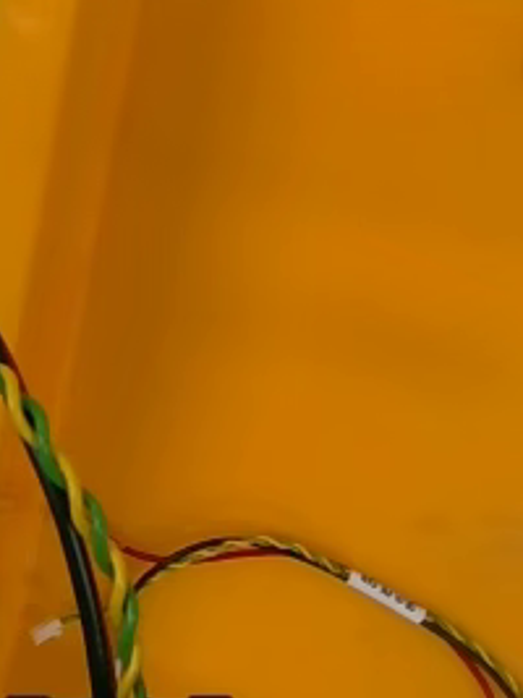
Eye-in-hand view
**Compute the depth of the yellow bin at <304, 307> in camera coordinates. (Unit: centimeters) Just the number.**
27.5

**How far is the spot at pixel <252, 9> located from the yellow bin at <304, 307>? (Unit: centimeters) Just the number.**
7.8

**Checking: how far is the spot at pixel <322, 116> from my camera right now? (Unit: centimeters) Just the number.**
25.8

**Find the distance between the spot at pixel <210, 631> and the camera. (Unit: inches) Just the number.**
12.1

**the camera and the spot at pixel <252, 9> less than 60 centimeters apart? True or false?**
True

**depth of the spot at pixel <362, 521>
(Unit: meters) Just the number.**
0.295

